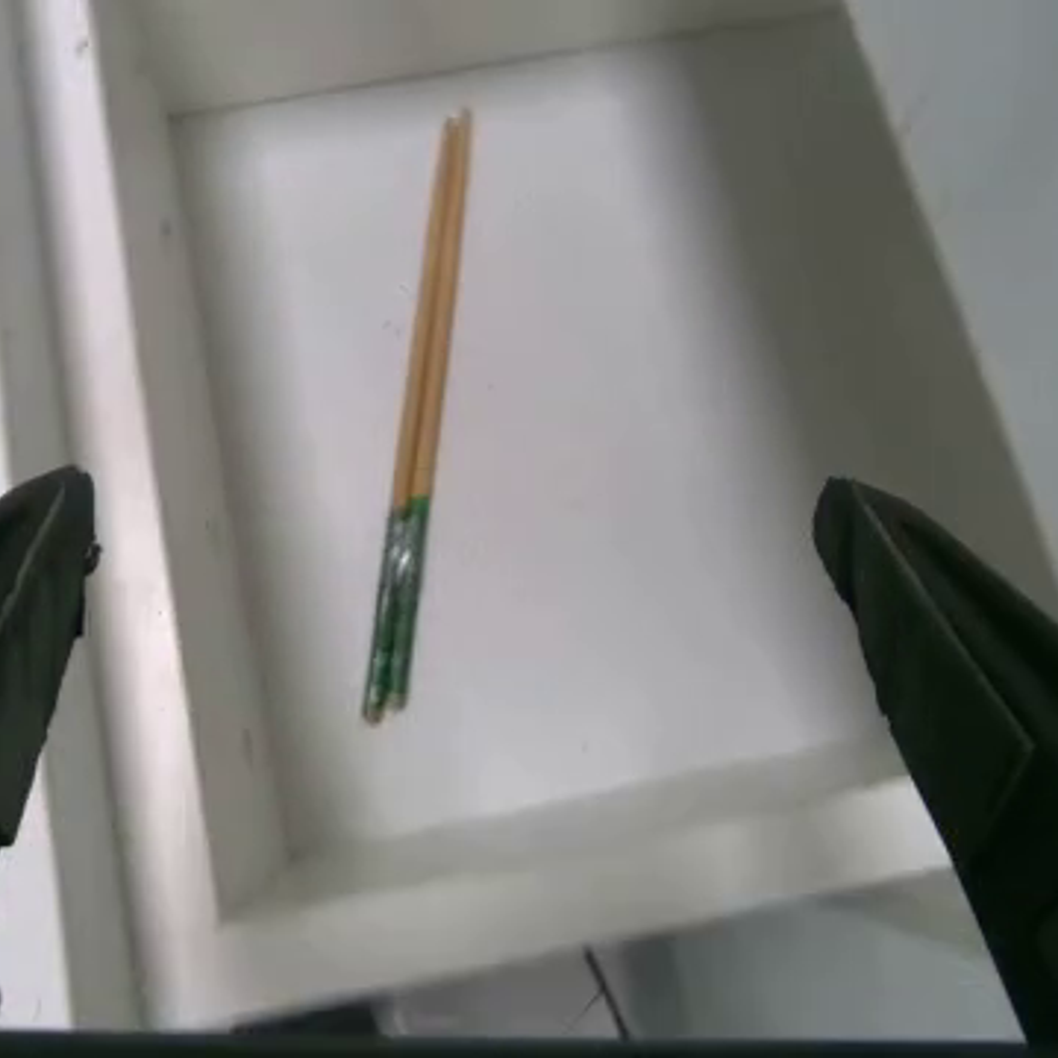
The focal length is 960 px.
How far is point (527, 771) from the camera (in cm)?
32.6
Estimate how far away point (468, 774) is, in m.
0.326
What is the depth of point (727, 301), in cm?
35.9
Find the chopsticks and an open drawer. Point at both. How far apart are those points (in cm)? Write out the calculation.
Chopsticks: pixel (427, 412), depth: about 35.4 cm
Open drawer: pixel (718, 589), depth: about 33.5 cm
Gap in the image plane: about 12.0 cm
Depth gap = 35.4 - 33.5 = 1.9 cm
Straight-line distance = sqrt(gap in the image plane^2 + depth gap^2) = sqrt(12.0^2 + 1.9^2) = 12.1 cm
